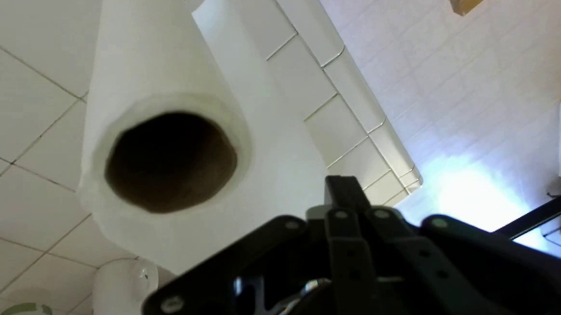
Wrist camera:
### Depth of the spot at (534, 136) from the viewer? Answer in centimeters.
approx. 248 centimeters

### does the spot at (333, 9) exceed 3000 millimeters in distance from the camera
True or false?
false

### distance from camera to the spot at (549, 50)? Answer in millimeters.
approx. 1948 millimeters

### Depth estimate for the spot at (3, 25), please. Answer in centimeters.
approx. 31 centimeters

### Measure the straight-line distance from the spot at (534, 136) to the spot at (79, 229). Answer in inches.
approx. 113 inches

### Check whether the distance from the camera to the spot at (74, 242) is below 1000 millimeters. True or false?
true

